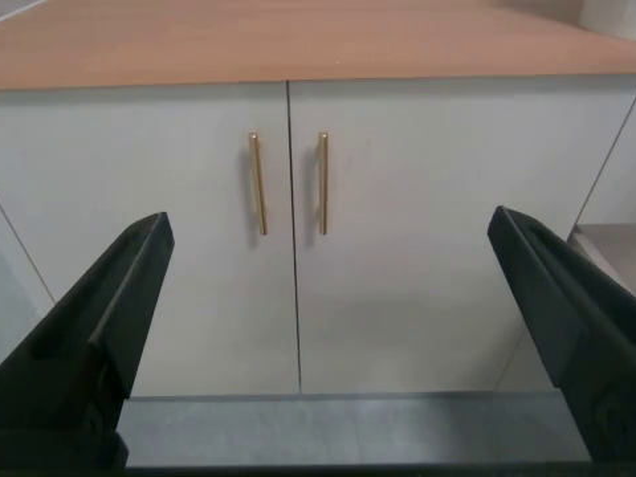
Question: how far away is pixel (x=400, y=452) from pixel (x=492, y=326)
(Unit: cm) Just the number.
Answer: 34.8

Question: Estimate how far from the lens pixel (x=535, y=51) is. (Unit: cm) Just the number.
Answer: 47.8

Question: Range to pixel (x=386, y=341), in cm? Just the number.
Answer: 77.6

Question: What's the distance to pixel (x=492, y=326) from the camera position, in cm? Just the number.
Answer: 76.0

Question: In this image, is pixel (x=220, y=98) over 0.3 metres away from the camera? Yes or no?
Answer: Yes.

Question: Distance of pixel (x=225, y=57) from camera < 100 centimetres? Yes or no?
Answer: Yes.

